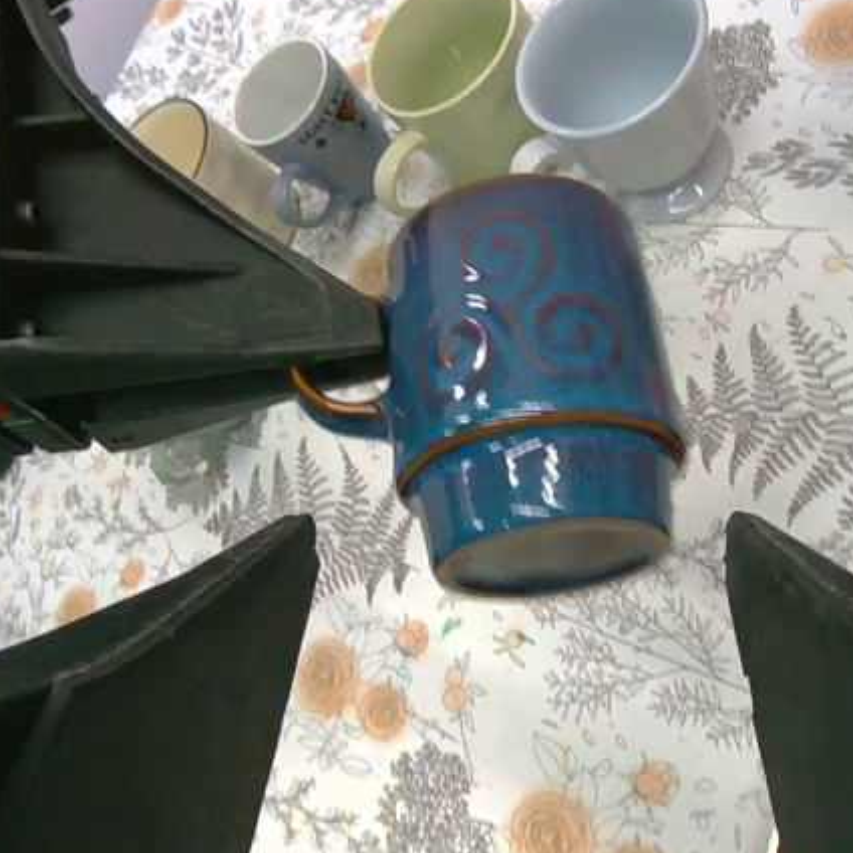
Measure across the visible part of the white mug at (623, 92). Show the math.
True size ≈ 8.6 cm
Edge pixels: (517, 90), (714, 94)
Size in the image = √((714 − 517)² + (94 − 90)²) = 197 px
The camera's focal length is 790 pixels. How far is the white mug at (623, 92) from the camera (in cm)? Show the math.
Distance from the camera = focal length × true size ÷ size in the image = 790 × 8.6 ÷ 197 = 34.5 cm
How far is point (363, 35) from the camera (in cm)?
55.5
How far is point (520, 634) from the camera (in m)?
0.38
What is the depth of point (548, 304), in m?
0.16
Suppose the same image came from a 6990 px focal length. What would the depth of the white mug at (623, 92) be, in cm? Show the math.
Distance from the camera = focal length × true size ÷ size in the image = 6990 × 8.6 ÷ 197 = 305.1 cm
